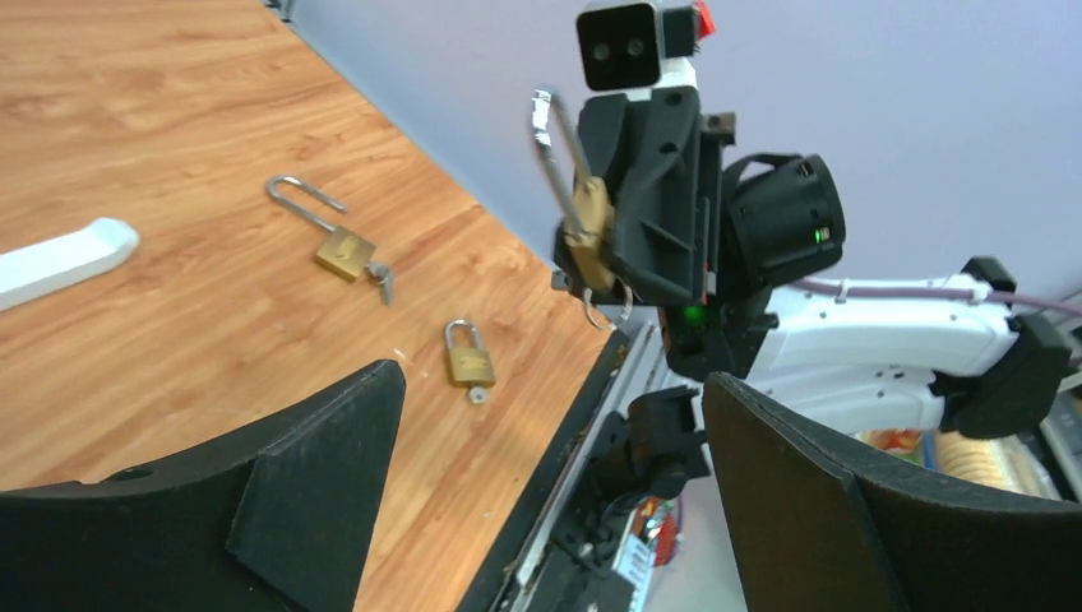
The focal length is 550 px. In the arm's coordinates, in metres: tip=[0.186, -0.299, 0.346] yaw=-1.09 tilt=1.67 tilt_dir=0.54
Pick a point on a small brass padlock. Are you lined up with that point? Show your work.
Small brass padlock: at (471, 370)
Spot straight below the gripper: below the image
Gap right in the image ≈ 0.097 m
Gap up in the image ≈ 0.274 m
Image right, in the arm's axes = (cos(yaw), sin(yaw)) = (cos(-1.09), sin(-1.09)) = (0.462, -0.887)
Image up, in the arm's axes = (-sin(yaw), cos(yaw)) = (0.887, 0.462)
Move = gap right × image right + gap up × image up = 0.097 × (0.462, -0.887) + 0.274 × (0.887, 0.462) = (0.288, 0.041) m
Goal = tip + move = (0.186, -0.299) + (0.288, 0.041) = (0.474, -0.258) m
Length of the move = √(0.288² + 0.041²) = 0.291 m
Lined up (within 0.02 m)? 0.291 ≥ 0.02, so no
